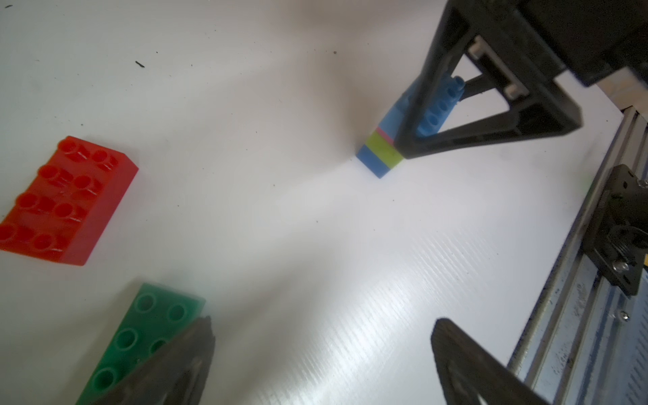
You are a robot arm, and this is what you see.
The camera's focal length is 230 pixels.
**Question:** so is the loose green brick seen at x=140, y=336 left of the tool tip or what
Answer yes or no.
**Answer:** yes

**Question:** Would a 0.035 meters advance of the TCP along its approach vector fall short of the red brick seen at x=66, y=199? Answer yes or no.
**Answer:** yes

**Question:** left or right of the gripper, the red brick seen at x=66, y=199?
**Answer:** With the gripper as reference, the red brick seen at x=66, y=199 sits to the left.

